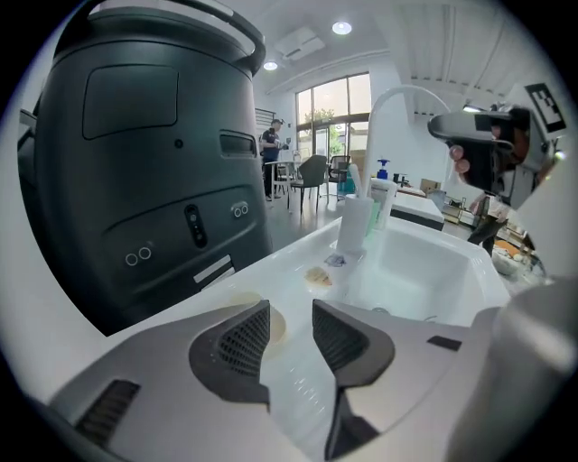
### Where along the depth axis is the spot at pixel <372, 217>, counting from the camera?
309 millimetres

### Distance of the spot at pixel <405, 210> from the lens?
624 millimetres

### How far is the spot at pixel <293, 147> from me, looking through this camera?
5321 millimetres

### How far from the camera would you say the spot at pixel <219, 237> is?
282 millimetres

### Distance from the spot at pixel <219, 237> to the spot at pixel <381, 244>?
414 millimetres

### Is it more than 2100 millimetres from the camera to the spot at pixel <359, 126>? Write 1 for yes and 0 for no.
1

